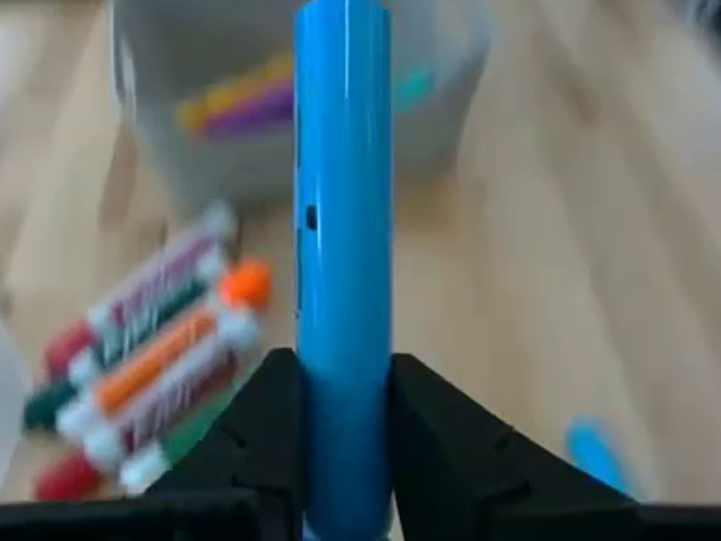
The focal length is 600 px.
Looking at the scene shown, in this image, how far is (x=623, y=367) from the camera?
0.287m

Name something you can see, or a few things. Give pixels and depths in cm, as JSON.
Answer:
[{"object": "light-blue marker", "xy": [344, 231], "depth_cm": 9.3}]

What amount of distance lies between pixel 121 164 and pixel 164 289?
0.120 meters

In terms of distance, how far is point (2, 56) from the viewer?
1.437 ft

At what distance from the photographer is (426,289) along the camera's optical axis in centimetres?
31.2

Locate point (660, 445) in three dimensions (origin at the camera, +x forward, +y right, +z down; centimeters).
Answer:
(26.5, 12.5, 7.4)

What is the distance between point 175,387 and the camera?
25.8 cm

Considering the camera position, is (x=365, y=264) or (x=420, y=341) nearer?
(x=365, y=264)

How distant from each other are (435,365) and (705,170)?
0.207m

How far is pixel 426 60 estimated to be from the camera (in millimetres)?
390

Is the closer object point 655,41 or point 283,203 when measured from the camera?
point 283,203

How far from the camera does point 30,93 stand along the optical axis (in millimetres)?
409

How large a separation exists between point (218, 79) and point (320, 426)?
364mm

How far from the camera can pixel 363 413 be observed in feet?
0.304

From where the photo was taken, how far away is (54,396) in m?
0.256

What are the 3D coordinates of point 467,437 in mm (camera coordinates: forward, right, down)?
(75, 13, 20)

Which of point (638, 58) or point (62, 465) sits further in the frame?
point (638, 58)

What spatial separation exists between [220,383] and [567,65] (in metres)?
0.319
